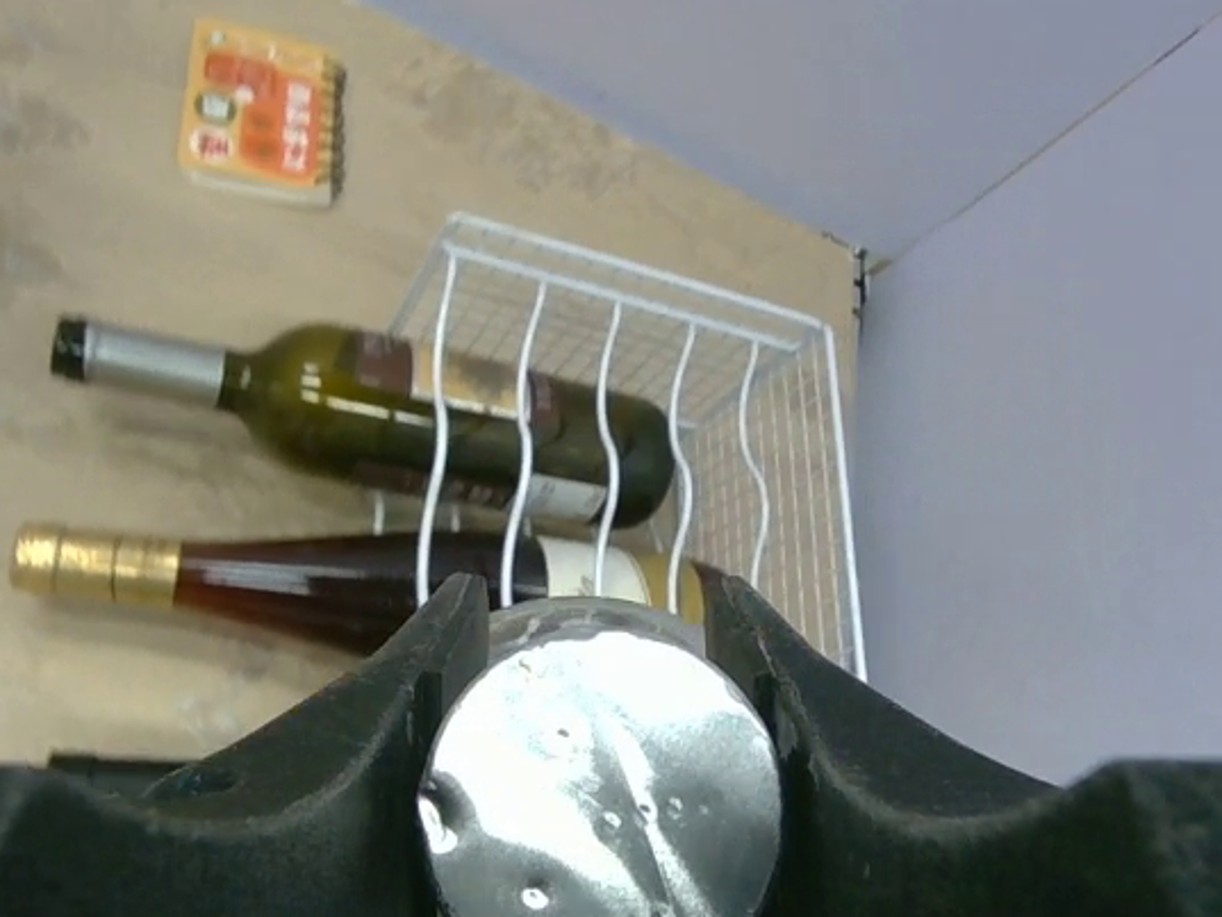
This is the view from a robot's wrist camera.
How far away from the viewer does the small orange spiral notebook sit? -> 548 millimeters
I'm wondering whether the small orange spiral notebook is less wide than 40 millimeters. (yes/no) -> no
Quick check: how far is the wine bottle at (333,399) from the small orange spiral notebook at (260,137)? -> 201 millimeters
